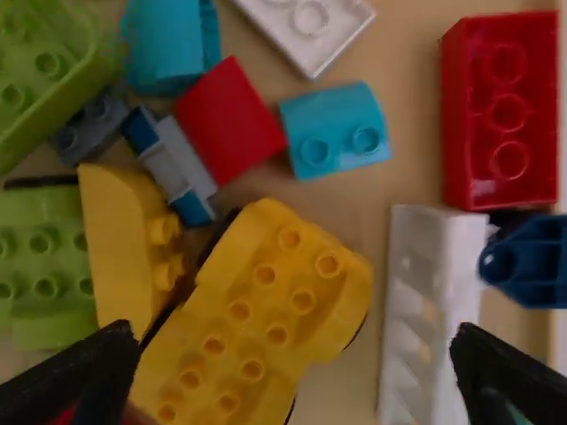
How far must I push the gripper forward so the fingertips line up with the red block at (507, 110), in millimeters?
roughly 52 mm
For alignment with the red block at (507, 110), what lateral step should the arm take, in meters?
right: 0.074 m
